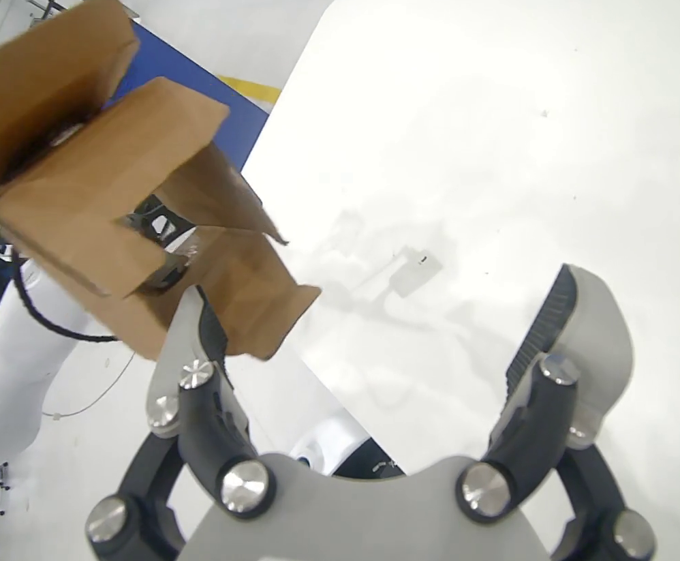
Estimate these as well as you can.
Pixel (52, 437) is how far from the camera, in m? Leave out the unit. 3.130
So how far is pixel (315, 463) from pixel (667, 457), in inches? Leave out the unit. 26.5
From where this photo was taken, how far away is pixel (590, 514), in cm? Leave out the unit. 6.6
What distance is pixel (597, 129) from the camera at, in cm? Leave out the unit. 29.8
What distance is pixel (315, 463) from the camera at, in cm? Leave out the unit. 75.8
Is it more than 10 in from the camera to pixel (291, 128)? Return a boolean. true
